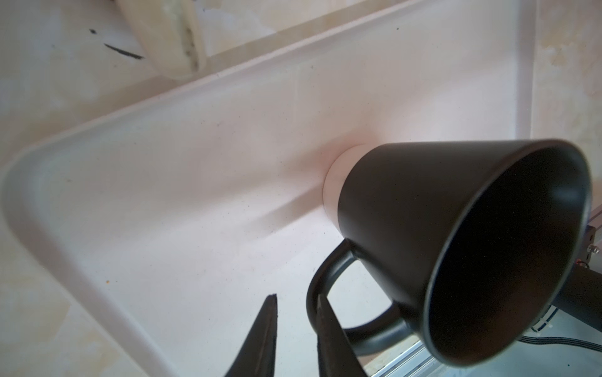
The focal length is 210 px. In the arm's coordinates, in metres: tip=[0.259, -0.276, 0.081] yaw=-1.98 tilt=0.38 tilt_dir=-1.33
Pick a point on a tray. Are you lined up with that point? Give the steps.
Tray: pixel (164, 206)
Going straight down, the gripper lands at: (266, 236)
Offset right in the image: about -0.063 m
Offset up in the image: about 0.029 m
Image right, in the arm's axes = (cos(yaw), sin(yaw)) = (cos(-1.98), sin(-1.98)) = (-0.398, -0.917)
Image up, in the arm's axes = (-sin(yaw), cos(yaw)) = (0.917, -0.398)
Move = offset right * image right + offset up * image up = -0.063 * (-0.398, -0.917) + 0.029 * (0.917, -0.398) = (0.052, 0.046) m
New position = tip + move = (0.259, -0.276) + (0.052, 0.046) = (0.311, -0.230) m
Length of the move = sqrt(0.052^2 + 0.046^2) = 0.069 m
Lined up (within 0.02 m)? 0.069 >= 0.02, so no
